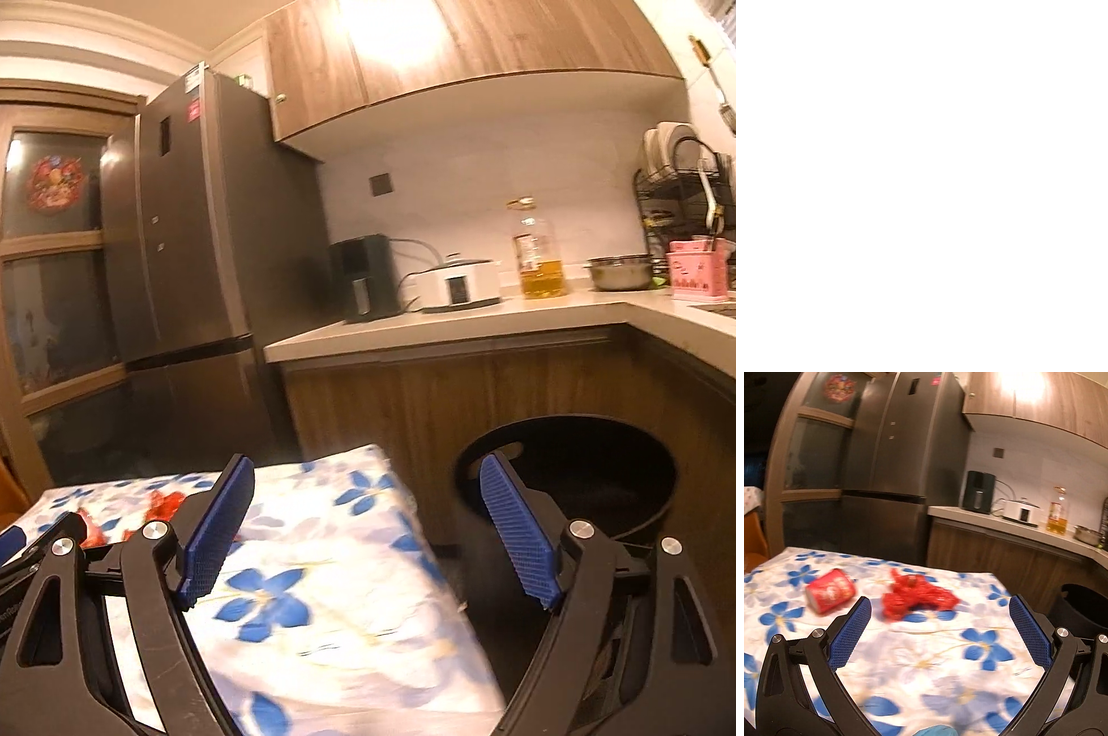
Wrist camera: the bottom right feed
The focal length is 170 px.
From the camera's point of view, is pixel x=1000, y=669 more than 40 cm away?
nope
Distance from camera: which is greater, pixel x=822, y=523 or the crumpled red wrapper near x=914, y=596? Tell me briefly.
pixel x=822, y=523
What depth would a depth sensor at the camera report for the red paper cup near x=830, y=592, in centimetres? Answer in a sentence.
The red paper cup near x=830, y=592 sits about 25.4 cm away.
